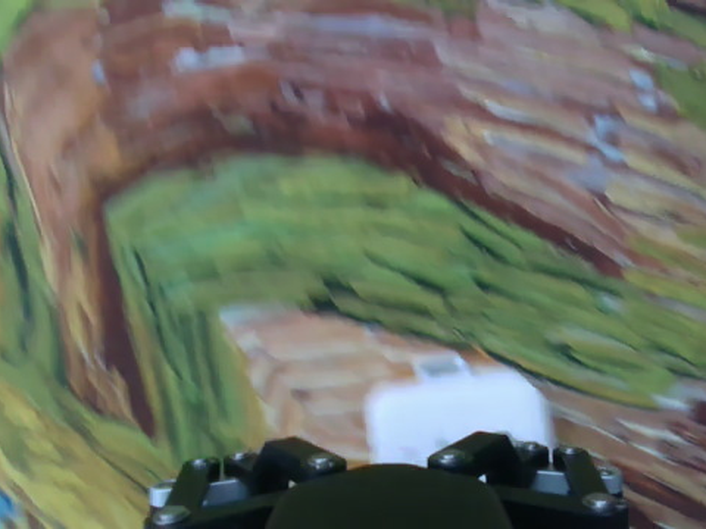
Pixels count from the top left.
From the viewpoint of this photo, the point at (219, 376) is 29 centimetres away.
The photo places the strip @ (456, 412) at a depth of 26 centimetres.
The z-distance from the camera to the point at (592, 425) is 29 centimetres.
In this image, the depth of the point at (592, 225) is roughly 29 centimetres.
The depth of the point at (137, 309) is 29 centimetres.
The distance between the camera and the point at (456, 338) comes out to 29 centimetres.
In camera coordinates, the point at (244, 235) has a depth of 29 centimetres.
